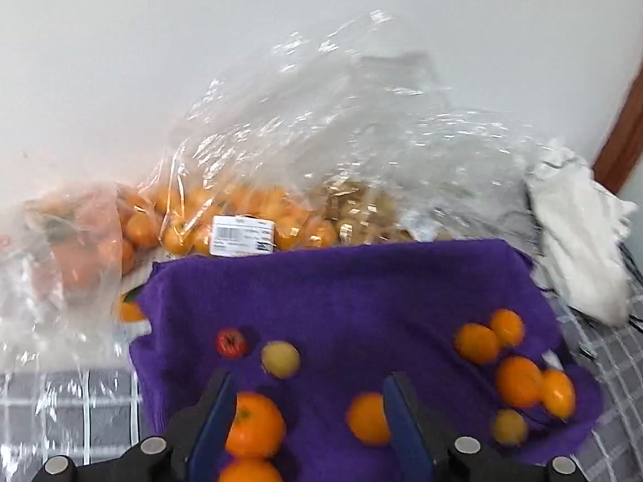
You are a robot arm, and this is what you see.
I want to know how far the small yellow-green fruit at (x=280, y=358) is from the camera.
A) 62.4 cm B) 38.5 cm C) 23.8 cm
C) 23.8 cm
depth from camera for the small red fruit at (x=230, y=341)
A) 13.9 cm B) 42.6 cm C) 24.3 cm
C) 24.3 cm
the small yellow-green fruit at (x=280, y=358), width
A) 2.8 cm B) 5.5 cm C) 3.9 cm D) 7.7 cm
A) 2.8 cm
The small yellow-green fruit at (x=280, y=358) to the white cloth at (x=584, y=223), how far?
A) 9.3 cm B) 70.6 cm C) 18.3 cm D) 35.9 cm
D) 35.9 cm
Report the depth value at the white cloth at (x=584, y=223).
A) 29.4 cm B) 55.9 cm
A) 29.4 cm
